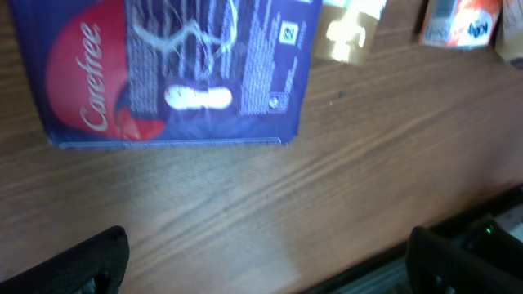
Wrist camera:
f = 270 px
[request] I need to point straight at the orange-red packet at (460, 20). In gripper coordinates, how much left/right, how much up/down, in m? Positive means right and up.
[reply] 0.146, 0.072
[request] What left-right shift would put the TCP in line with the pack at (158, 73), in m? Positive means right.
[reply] -0.042
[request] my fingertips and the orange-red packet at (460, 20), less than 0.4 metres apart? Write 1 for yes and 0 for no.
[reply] 1
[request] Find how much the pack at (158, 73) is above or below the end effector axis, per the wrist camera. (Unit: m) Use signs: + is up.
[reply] 0.052
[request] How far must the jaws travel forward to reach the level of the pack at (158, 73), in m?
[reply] 0.042
